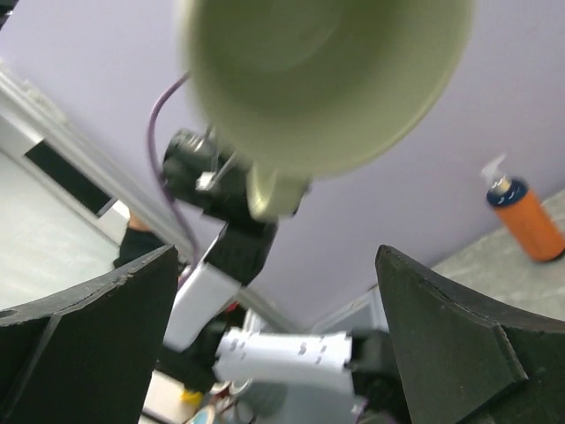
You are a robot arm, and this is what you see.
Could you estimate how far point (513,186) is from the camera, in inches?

Roughly 19.1in.

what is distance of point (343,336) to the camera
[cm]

Roughly 48.9cm.

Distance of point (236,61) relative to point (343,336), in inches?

Roughly 16.8in.

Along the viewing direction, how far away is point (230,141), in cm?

Roughly 11.4cm.

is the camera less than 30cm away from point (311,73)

Yes.

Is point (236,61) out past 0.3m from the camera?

No.

